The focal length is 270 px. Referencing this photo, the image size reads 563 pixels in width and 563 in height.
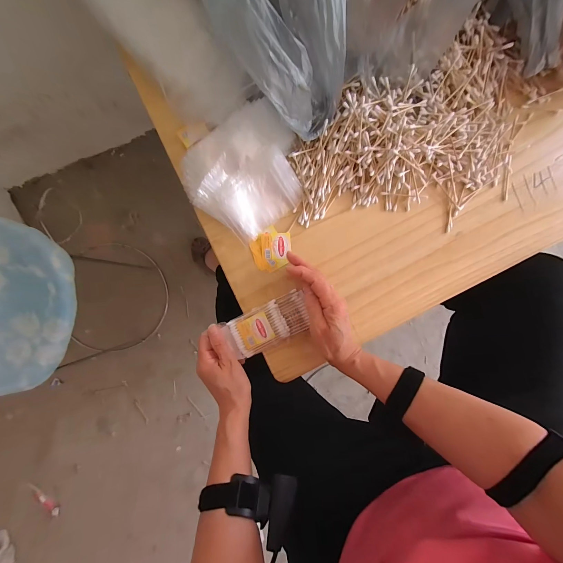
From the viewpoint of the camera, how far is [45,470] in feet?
2.620

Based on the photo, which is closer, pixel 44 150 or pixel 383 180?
pixel 383 180

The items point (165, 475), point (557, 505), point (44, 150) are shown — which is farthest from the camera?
point (165, 475)

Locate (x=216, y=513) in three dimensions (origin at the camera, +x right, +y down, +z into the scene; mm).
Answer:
(-68, 243, 283)

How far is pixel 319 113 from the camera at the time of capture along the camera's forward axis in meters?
0.369

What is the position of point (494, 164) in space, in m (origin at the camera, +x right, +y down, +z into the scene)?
(0.328, -0.180, 0.416)

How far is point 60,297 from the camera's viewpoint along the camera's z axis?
452mm

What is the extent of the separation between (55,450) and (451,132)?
4.109 feet

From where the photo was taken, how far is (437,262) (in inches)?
16.19

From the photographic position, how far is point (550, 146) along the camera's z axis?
16.71 inches

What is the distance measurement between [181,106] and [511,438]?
0.522 metres

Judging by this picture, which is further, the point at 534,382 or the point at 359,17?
the point at 534,382

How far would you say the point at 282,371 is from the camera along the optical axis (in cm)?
39.0

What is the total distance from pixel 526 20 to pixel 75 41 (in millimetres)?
877

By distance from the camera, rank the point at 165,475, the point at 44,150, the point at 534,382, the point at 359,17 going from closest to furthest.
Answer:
the point at 359,17 < the point at 534,382 < the point at 44,150 < the point at 165,475

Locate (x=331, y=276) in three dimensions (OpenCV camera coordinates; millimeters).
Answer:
(75, -7, 404)

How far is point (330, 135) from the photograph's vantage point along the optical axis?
0.388 metres

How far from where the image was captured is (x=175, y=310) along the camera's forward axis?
0.867m

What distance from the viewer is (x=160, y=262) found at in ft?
2.806

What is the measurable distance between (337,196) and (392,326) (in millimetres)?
209

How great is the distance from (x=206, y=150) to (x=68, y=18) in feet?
1.998

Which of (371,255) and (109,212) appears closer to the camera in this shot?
(371,255)

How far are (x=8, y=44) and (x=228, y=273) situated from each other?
734 millimetres
